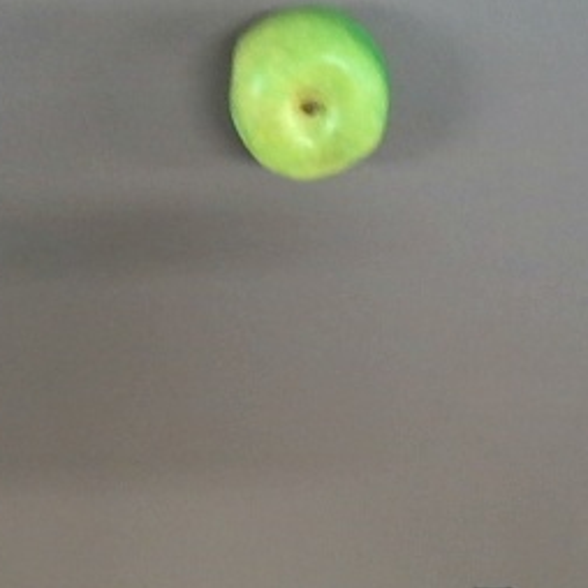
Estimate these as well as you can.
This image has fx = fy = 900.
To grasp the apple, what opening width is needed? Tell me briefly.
That'd be about 2.8 inches.
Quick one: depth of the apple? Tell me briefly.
The apple sits about 15.6 inches away.
